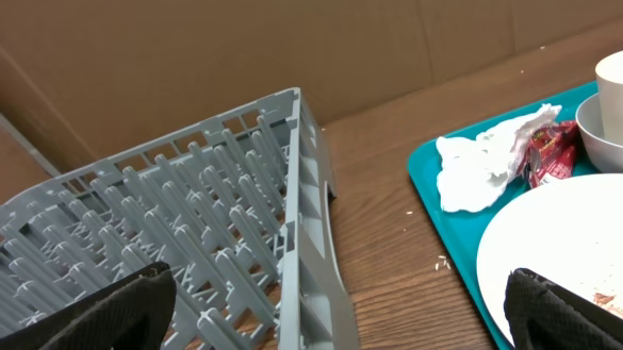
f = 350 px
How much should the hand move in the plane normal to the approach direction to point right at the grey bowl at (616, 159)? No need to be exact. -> right: 222 mm; down: 49 mm
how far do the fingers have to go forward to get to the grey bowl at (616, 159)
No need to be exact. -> ~179 mm
